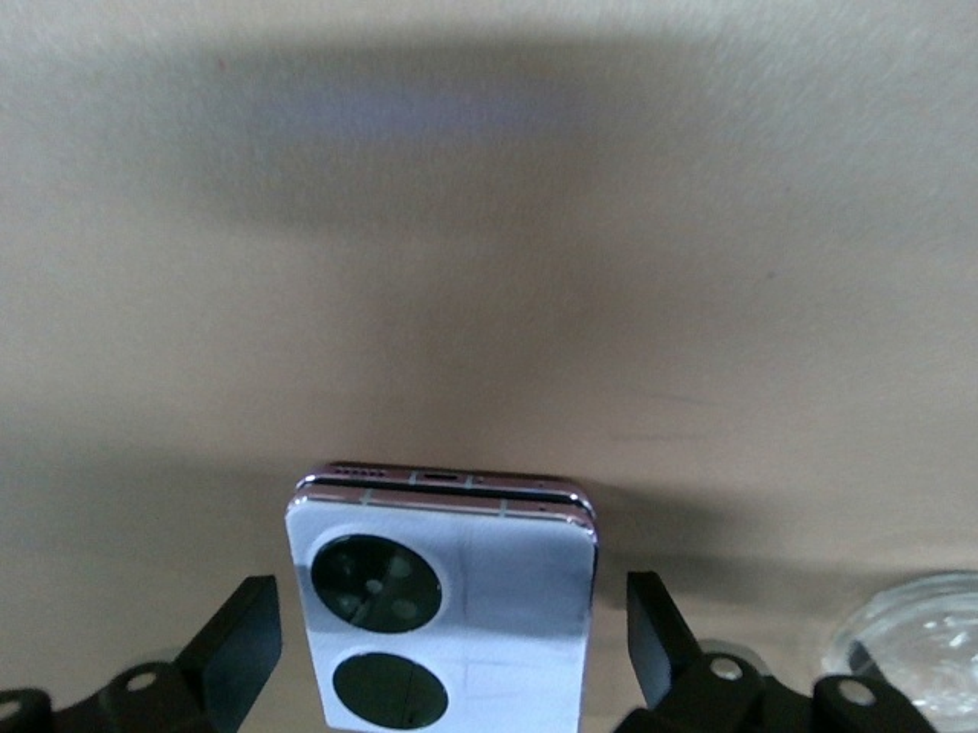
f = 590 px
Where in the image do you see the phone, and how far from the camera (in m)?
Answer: <440, 613>, 0.149 meters
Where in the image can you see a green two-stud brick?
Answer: not in view
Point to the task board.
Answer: not in this picture
